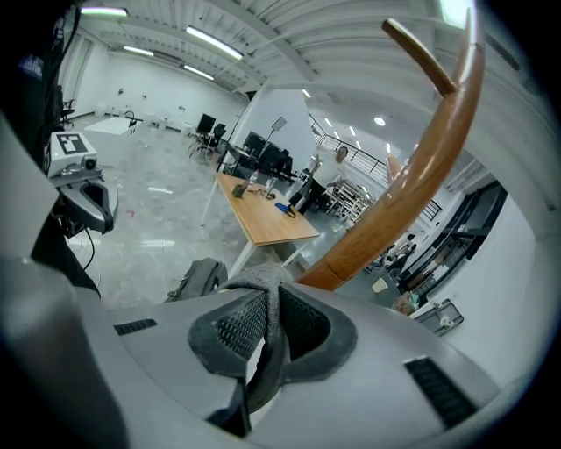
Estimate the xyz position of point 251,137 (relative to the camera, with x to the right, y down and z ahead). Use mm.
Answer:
(-758, -2300, 3236)

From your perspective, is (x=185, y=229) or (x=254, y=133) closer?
(x=185, y=229)

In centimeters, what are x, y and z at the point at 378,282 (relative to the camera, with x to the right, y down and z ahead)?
(194.4, 120.8, 209.6)

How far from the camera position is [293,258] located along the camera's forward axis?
168.5 centimetres

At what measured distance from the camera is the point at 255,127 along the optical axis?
10.582 ft

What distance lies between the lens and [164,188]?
1813 mm

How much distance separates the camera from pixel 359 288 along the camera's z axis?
75.96 inches

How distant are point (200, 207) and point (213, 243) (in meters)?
0.76

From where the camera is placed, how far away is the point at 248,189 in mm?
1439

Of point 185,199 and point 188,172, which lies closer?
point 185,199

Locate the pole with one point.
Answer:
(412, 175)

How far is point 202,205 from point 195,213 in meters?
0.27

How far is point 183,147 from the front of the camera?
11.377 feet

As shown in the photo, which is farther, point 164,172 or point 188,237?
point 164,172

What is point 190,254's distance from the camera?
4.255 ft

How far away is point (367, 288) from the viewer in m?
2.06

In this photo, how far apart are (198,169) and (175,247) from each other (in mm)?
2402

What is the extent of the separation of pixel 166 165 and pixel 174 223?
192.1 cm
